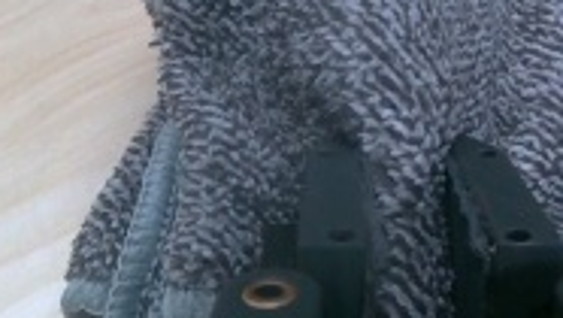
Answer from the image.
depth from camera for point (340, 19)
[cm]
8.5 cm
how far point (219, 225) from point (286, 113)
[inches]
0.7 in
